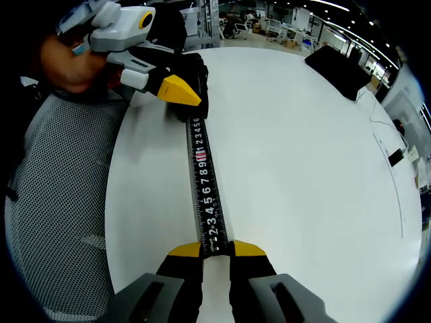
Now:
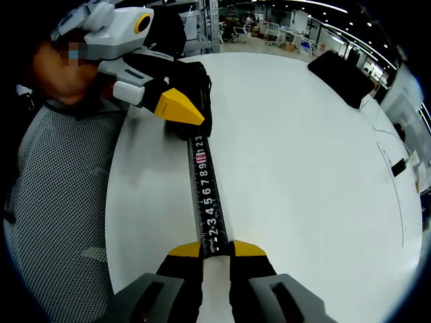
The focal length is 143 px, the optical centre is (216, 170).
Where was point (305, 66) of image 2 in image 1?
[302, 60]
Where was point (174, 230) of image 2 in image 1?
[171, 205]
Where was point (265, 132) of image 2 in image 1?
[260, 117]
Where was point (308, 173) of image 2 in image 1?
[301, 156]
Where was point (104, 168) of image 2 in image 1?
[106, 152]
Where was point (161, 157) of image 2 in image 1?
[162, 139]
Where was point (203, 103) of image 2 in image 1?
[200, 88]
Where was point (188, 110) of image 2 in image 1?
[187, 92]
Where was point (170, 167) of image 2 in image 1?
[169, 148]
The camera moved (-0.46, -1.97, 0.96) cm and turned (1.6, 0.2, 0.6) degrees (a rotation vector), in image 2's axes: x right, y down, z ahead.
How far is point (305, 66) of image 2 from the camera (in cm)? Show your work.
Match in image 1: (302, 60)
Lens distortion: too large to triangulate
Depth ≈ 32.1 cm
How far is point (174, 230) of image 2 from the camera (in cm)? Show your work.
Match in image 1: (171, 205)
Lens distortion: too large to triangulate
Depth ≈ 13.3 cm
